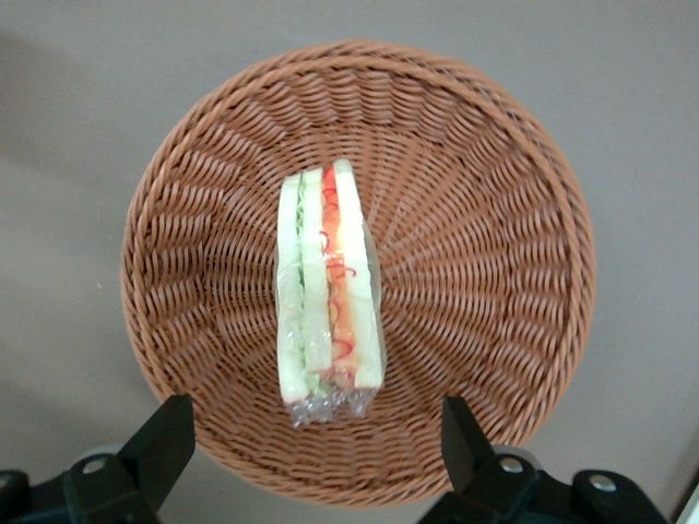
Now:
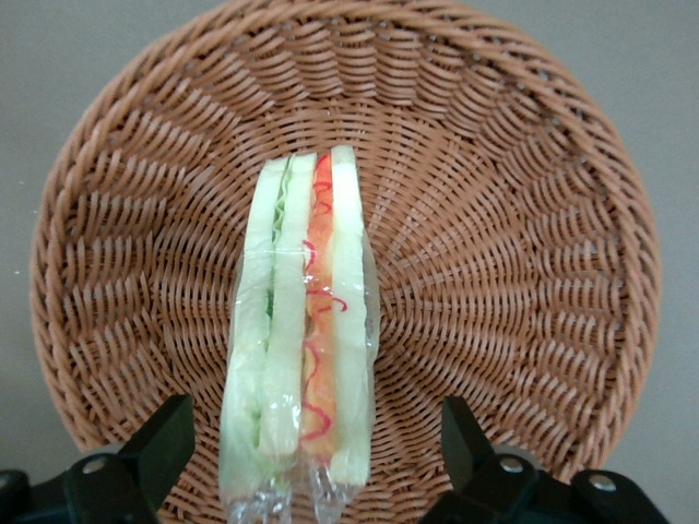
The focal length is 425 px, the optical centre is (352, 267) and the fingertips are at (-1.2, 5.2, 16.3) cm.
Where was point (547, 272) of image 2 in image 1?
[513, 240]
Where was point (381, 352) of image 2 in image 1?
[389, 315]
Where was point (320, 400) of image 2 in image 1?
[344, 335]
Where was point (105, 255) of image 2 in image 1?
[171, 262]
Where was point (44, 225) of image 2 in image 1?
[128, 241]
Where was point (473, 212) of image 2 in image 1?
[448, 199]
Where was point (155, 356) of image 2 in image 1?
[212, 339]
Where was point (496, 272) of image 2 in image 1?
[472, 244]
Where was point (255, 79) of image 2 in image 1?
[271, 117]
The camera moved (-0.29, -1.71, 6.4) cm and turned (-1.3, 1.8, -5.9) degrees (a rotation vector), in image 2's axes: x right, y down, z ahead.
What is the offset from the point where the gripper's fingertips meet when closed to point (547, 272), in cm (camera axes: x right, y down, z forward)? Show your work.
In image 1: (513, 240)
Lens distortion: small
With the camera's turn undone = (513, 240) rotated by (1.3, -1.8, 5.9) degrees = (501, 247)
Parallax in x = 501 - 547 = -46 px
Pixels from centre = 501 - 352 = 149 px
Depth = (focal length · move right - pixels from centre · move ahead) / parallax = (425 · (-0.29) - 149 · 6.4) / (-46) = (-123.25 - 953.6) / (-46) = -1076.85 / (-46) = 23.4 cm
Right of the camera = (x - centre x) · depth / focal length = (547 - 352) · 23.4 / 425 = 10.7 cm
Down from the camera = (y - centre y) · depth / focal length = (272 - 267) · 23.4 / 425 = 0.3 cm
From the fingertips = (right, down, depth) - fingertips = (10.7, 0.3, 23.4) - (-1.2, 5.2, 16.3) = (11.9, -4.9, 7.1) cm
Is that point where the fingertips would close? no
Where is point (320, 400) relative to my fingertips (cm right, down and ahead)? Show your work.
In image 1: (344, 335)
Lens distortion: small
With the camera's turn undone = (344, 335) rotated by (1.3, -1.8, 5.9) degrees = (324, 323)
Parallax in y = 323 - 400 = -77 px
Pixels from centre = 323 - 267 = 56 px
Depth = (focal length · move down - pixels from centre · move ahead) / parallax = (425 · (-1.71) - 56 · 6.4) / (-77) = (-726.75 - 358.4) / (-77) = -1085.15 / (-77) = 14.1 cm
Right of the camera = (x - centre x) · depth / focal length = (320 - 352) · 14.1 / 425 = -1.1 cm
Down from the camera = (y - centre y) · depth / focal length = (400 - 267) · 14.1 / 425 = 4.4 cm
From the fingertips = (right, down, depth) - fingertips = (-1.1, 4.4, 14.1) - (-1.2, 5.2, 16.3) = (0.1, -0.8, -2.2) cm
Is that point where the fingertips would close? maybe
